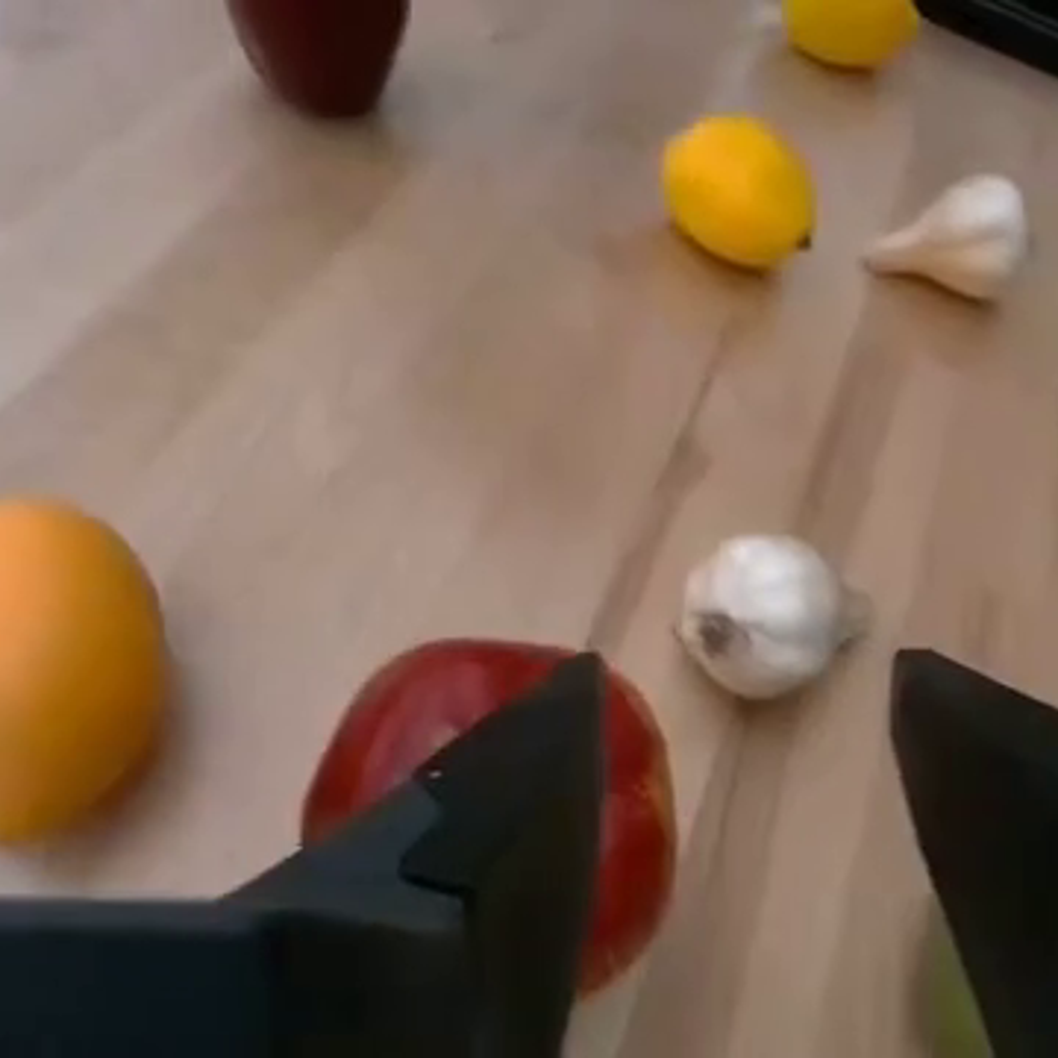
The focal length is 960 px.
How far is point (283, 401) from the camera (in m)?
0.304
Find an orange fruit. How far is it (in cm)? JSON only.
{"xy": [16, 627], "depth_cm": 19.6}
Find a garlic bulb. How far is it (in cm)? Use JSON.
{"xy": [774, 615], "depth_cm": 25.4}
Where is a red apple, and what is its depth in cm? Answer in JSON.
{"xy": [448, 680], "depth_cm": 18.5}
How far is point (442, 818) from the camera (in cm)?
6.8
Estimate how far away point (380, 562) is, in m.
0.282
